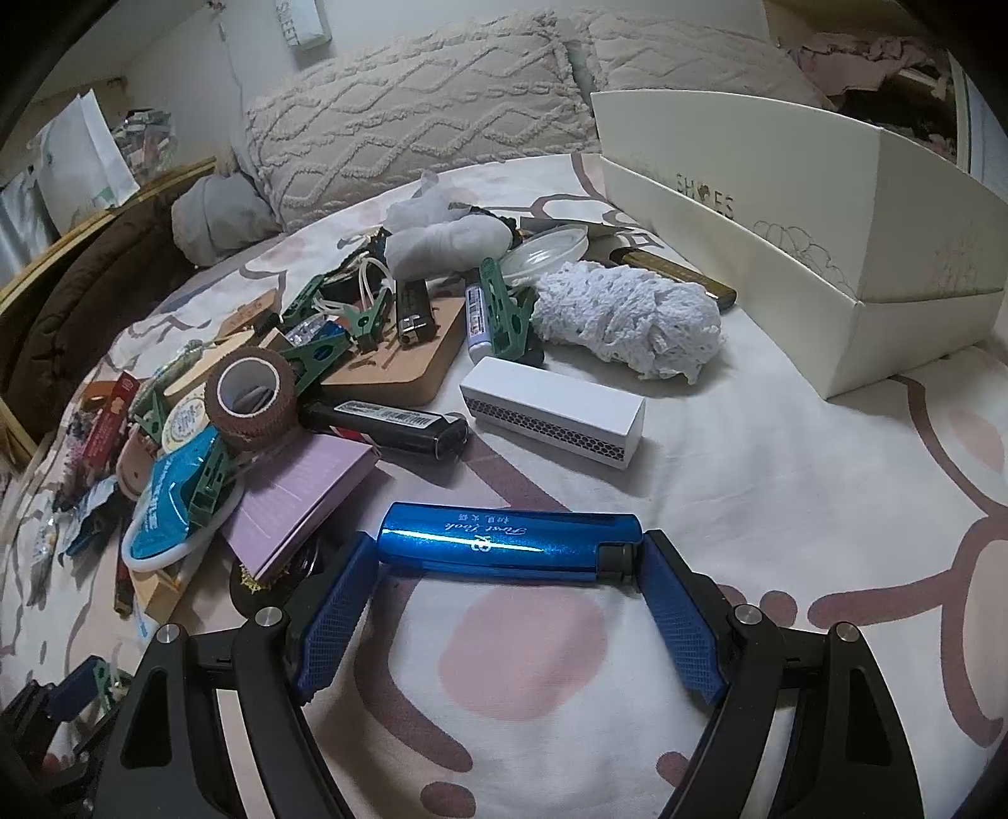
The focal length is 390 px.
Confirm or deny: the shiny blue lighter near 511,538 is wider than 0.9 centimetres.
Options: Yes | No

Yes

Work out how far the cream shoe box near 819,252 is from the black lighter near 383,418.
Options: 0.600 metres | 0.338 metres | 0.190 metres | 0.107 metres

0.190 metres

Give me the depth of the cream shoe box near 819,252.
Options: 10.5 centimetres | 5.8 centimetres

10.5 centimetres

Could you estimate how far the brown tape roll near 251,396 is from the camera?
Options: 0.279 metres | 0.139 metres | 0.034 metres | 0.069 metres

0.139 metres

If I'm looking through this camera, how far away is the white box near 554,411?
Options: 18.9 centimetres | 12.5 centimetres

12.5 centimetres

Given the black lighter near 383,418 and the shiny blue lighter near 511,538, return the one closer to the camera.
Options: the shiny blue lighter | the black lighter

the shiny blue lighter

